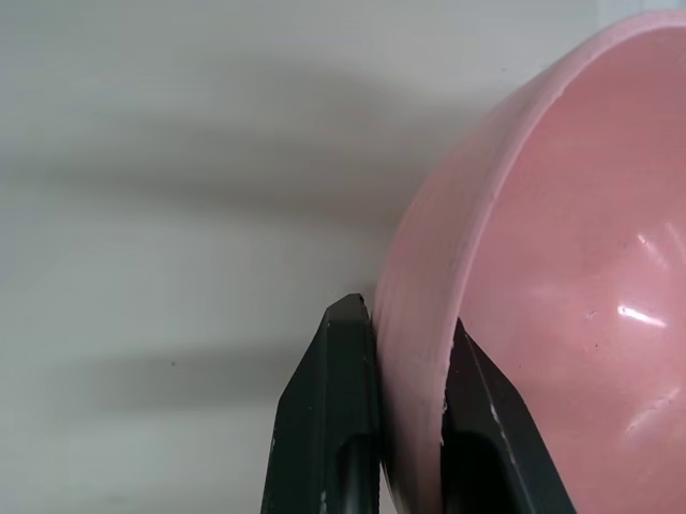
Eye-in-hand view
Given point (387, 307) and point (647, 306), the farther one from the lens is point (647, 306).
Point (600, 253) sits 0.14 m from the camera.
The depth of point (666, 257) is 0.14 m.
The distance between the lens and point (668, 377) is 0.15 m.
